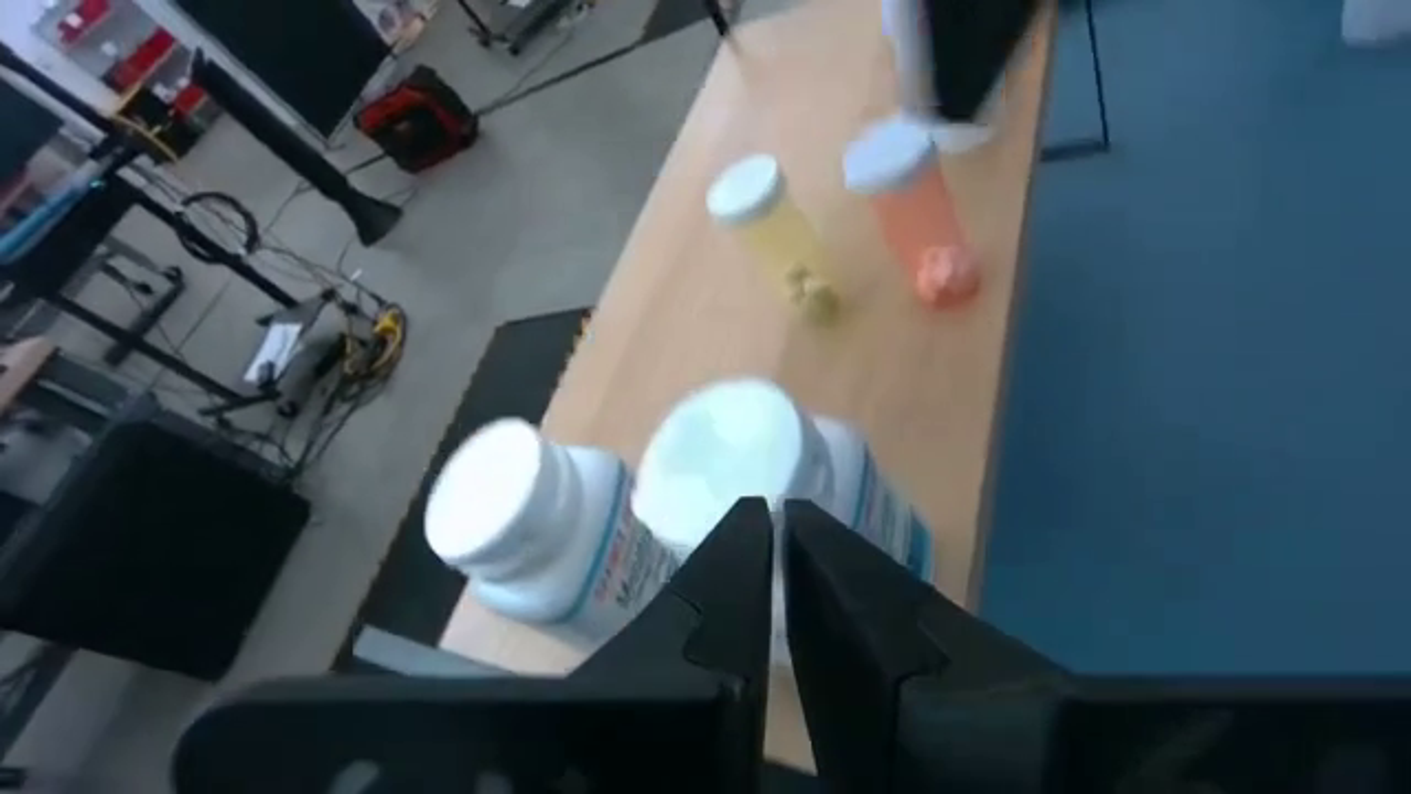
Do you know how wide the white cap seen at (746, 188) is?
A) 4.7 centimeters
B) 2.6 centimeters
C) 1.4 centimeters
B) 2.6 centimeters

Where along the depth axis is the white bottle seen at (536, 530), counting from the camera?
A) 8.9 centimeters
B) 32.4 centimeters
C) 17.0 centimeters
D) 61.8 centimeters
C) 17.0 centimeters

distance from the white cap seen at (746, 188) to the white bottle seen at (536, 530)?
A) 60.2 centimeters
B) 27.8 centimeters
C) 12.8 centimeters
C) 12.8 centimeters

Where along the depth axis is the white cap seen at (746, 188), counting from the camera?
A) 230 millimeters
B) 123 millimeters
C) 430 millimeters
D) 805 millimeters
A) 230 millimeters

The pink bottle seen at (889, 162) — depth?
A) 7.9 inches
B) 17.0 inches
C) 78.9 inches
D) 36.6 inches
A) 7.9 inches

